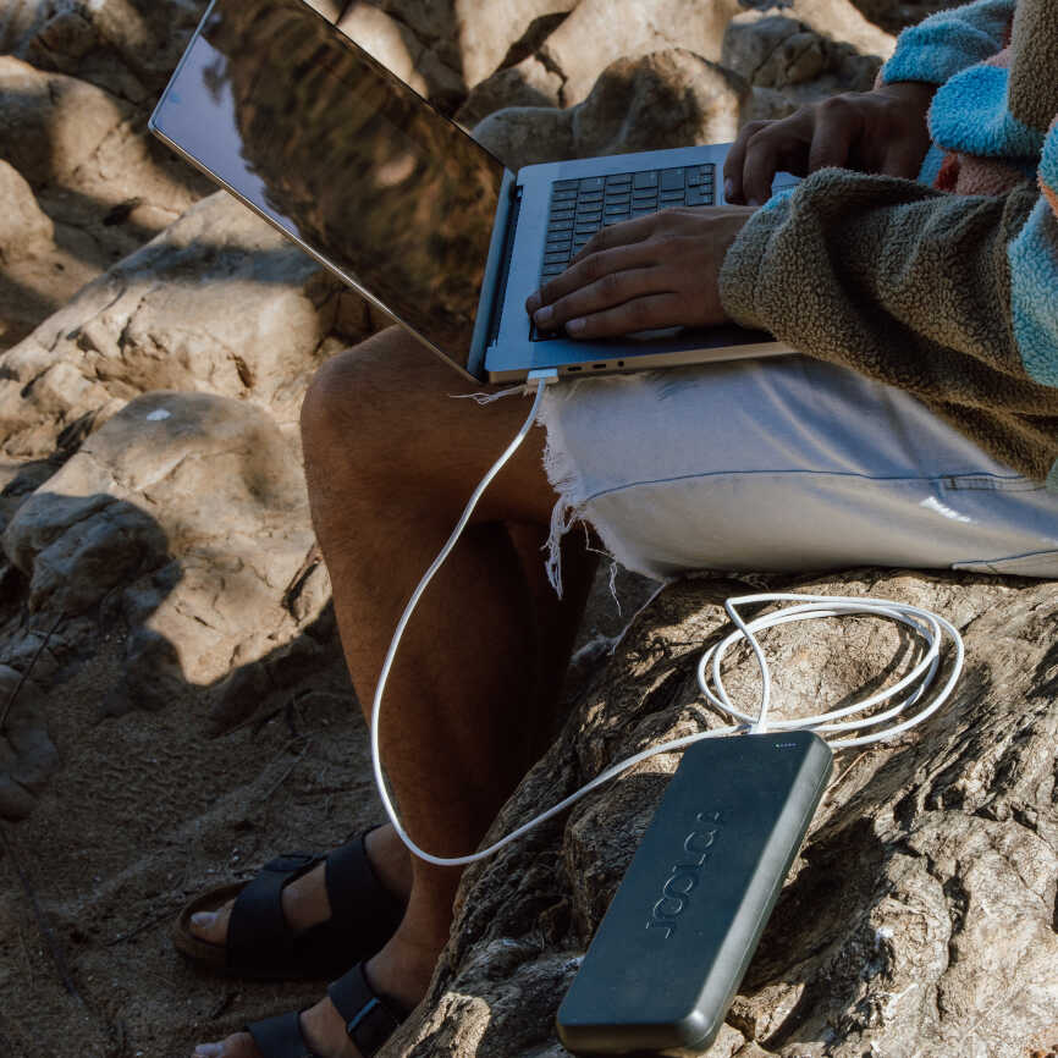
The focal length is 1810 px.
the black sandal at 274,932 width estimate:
8.9 cm
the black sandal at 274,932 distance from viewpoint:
132.0 cm
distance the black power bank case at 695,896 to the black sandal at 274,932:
55.2 cm
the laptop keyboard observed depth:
131.4 cm
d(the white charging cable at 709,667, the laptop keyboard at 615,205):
41.8 cm
